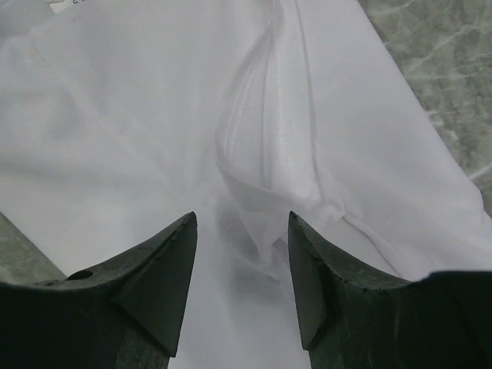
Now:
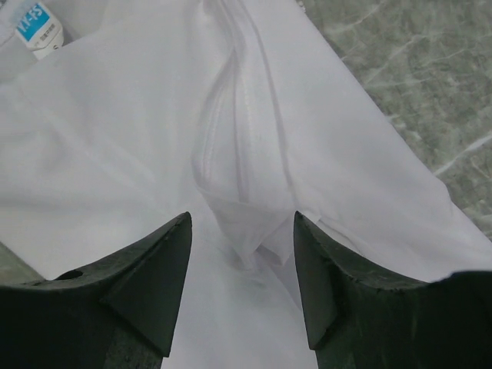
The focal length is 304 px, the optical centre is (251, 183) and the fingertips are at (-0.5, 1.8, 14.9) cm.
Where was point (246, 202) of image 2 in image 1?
[268, 188]
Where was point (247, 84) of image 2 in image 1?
[280, 61]
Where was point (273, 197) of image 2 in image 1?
[298, 186]
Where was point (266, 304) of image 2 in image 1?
[278, 302]
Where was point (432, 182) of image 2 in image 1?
[465, 186]
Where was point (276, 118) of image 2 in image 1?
[309, 102]
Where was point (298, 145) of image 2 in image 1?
[329, 134]
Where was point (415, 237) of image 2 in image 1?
[440, 243]
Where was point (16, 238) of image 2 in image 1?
[16, 208]
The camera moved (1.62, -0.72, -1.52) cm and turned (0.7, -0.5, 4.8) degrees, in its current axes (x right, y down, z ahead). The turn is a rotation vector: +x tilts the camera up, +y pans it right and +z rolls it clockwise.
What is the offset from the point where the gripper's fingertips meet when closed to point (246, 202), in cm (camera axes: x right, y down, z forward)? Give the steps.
Same point in image 1: (268, 188)
Lens distortion: small
Without the rotation = (268, 188) rotated by (-0.7, 0.5, -4.8) degrees = (271, 190)
Parallax in x = 271 - 246 = 25 px
Pixels from centre = 271 - 251 = 20 px
Depth = (focal length * move right - pixels from centre * move ahead) / parallax = (304 * 1.62 - 20 * (-1.52)) / 25 = (492.48 - (-30.4)) / 25 = 522.88 / 25 = 20.9 cm
Right of the camera = (x - centre x) * depth / focal length = (246 - 251) * 20.9 / 304 = -0.3 cm
Down from the camera = (y - centre y) * depth / focal length = (202 - 183) * 20.9 / 304 = 1.3 cm
Offset = (right, down, depth) - fingertips = (-0.3, 1.3, 20.9) - (-0.5, 1.8, 14.9) = (0.2, -0.5, 6.0) cm
Between the fingers? no
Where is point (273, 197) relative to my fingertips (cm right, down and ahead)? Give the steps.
Same point in image 1: (298, 186)
Lens distortion: small
Without the rotation = (298, 186) rotated by (-0.7, 0.5, -4.8) degrees = (301, 186)
Parallax in x = 301 - 273 = 28 px
Pixels from centre = 301 - 251 = 50 px
Depth = (focal length * move right - pixels from centre * move ahead) / parallax = (304 * 1.62 - 50 * (-1.52)) / 28 = (492.48 - (-76)) / 28 = 568.48 / 28 = 20.3 cm
Right of the camera = (x - centre x) * depth / focal length = (273 - 251) * 20.3 / 304 = 1.5 cm
Down from the camera = (y - centre y) * depth / focal length = (197 - 183) * 20.3 / 304 = 0.9 cm
Offset = (right, down, depth) - fingertips = (1.5, 0.9, 20.3) - (-0.5, 1.8, 14.9) = (2.0, -0.9, 5.4) cm
Between the fingers? no
